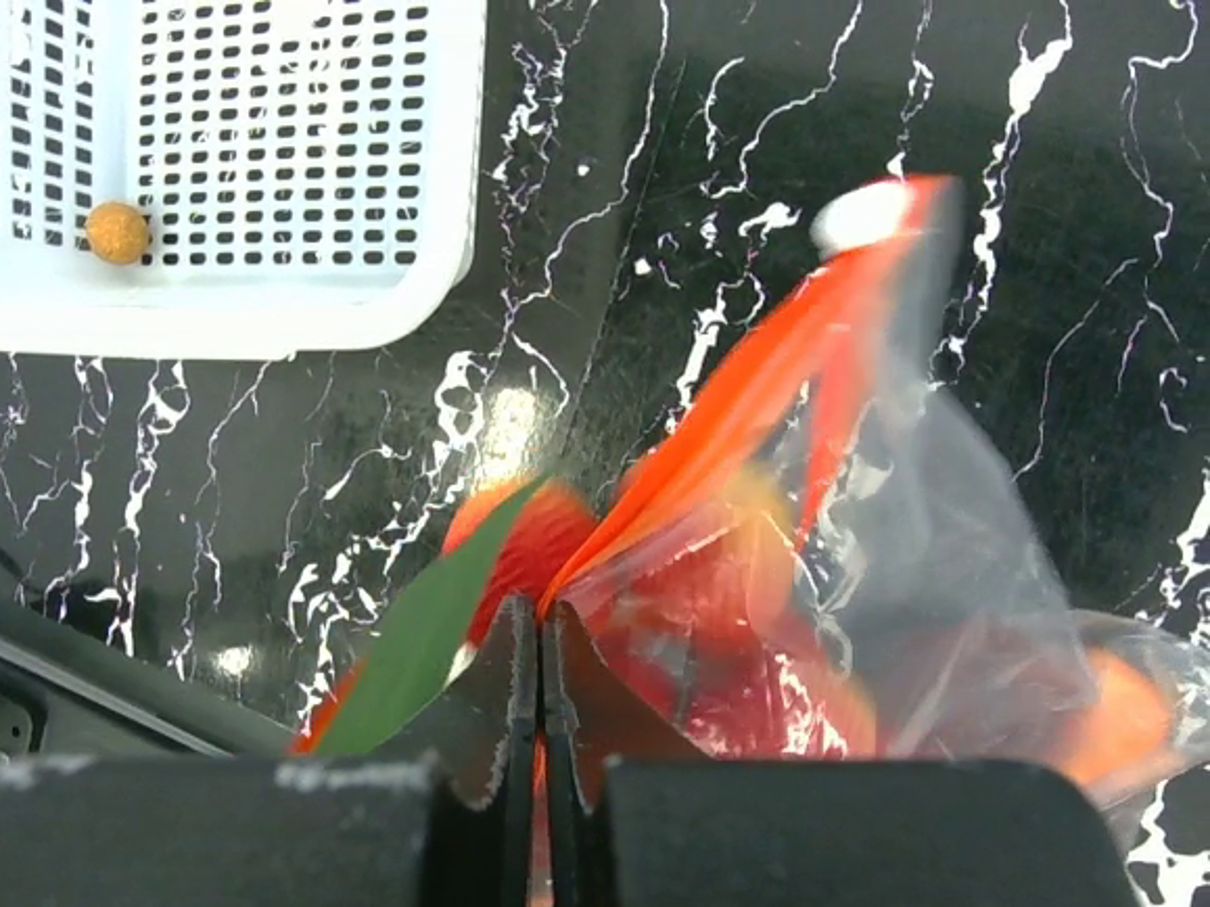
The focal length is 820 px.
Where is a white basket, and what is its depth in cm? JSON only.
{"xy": [293, 141], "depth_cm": 37.2}
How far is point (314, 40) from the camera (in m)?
0.366
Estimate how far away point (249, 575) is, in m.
0.403
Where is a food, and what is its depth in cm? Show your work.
Position in the image: (115, 228)
Edges: (118, 203), (118, 264)
Size in pixels = 264 - 203 = 61 px
Actual size ≈ 2.8 cm
Depth = focal length * actual size / size in pixels = 820 * 2.8 / 61 = 37.6 cm
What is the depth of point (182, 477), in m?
0.410
